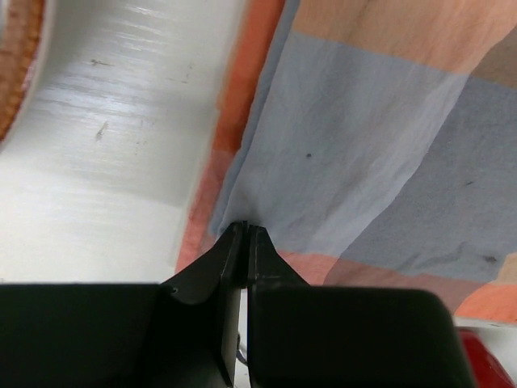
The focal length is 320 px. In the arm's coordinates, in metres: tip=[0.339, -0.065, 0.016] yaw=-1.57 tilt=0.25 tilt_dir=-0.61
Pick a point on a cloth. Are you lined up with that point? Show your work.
Cloth: at (374, 165)
Going straight down, the gripper lands at: (245, 232)
Offset right in the picture ~ 0.050 m
Offset up in the picture ~ 0.040 m
Picture right, in the arm's axes = (cos(yaw), sin(yaw)) = (cos(-1.57), sin(-1.57)) = (0.001, -1.000)
Picture up, in the arm's axes = (-sin(yaw), cos(yaw)) = (1.000, 0.001)
Move = offset right * picture right + offset up * picture up = 0.050 * (0.001, -1.000) + 0.040 * (1.000, 0.001) = (0.040, -0.050) m
Target = tip + move = (0.339, -0.065) + (0.040, -0.050) = (0.379, -0.115) m
Length of the move = sqrt(0.040**2 + (-0.050)**2) = 0.064 m
Lined up (within 0.02 m)? 0.064 >= 0.02, so no
